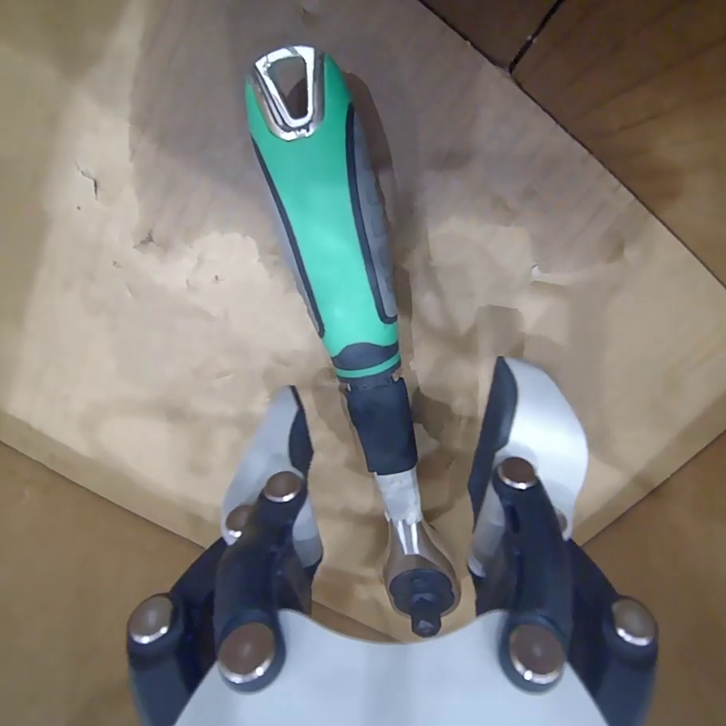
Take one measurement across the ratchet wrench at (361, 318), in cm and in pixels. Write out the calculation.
Actual size: about 18.6 cm
Edge pixels: (280, 47), (450, 611)
Size in pixels = sqrt((450 - 280)^2 + (611 - 47)^2) = 589 px
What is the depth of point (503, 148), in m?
0.112
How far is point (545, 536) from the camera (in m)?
0.074
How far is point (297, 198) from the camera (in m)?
0.098
